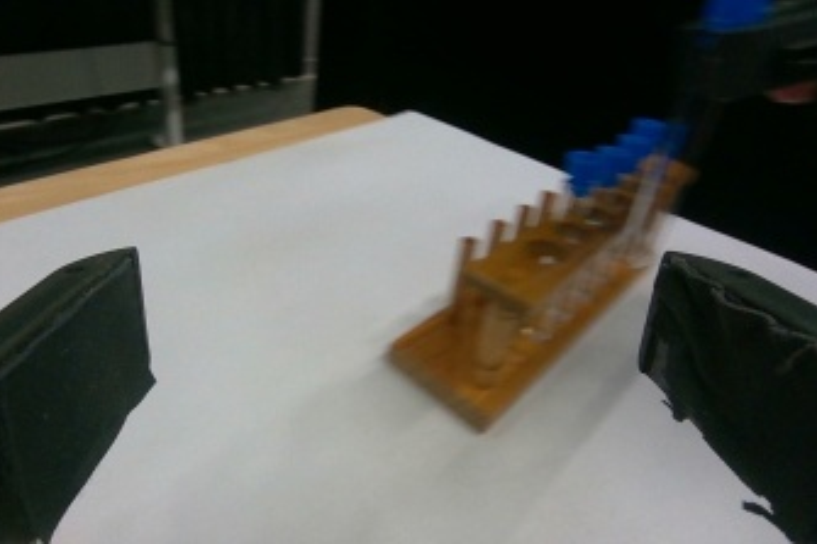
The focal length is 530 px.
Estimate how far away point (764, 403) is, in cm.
6.7
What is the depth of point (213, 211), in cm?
42.9
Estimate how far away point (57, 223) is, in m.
0.393
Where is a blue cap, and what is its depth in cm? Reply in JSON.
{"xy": [737, 3], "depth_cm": 18.8}
